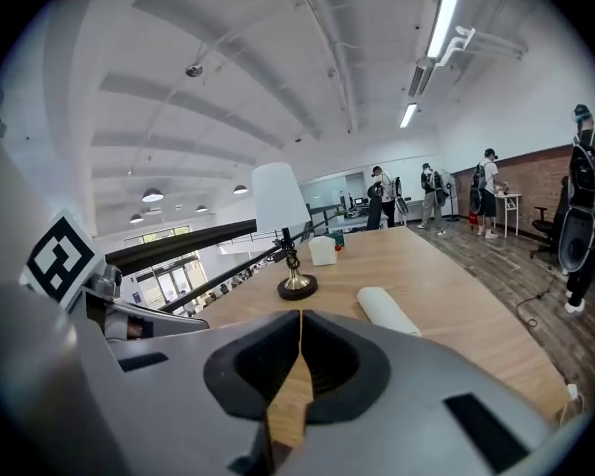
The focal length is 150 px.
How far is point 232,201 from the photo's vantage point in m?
6.12

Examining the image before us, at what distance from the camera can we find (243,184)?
19.484 feet

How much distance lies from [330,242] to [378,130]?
563.2 cm

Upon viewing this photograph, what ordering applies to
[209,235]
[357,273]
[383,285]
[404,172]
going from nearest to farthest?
[383,285] < [357,273] < [209,235] < [404,172]

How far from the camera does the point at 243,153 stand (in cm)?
521.2

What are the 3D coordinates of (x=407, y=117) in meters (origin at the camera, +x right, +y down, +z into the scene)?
(2.726, -3.008, 2.641)

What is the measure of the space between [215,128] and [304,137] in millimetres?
3076

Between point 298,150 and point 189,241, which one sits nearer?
point 189,241

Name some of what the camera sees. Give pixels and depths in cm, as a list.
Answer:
- white roll [388, 310]: 25.0 cm

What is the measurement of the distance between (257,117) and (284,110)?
75.7cm

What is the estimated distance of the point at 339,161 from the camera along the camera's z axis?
16.055 ft

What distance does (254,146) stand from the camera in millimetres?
4873

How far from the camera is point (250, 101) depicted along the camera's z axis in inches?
107.00

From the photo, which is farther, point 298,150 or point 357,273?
point 298,150

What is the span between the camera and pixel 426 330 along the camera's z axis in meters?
0.20

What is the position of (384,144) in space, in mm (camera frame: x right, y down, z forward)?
(2883, -3117, 4136)

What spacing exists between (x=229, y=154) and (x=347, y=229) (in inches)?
199.77

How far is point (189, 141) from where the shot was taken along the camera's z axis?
3354 mm
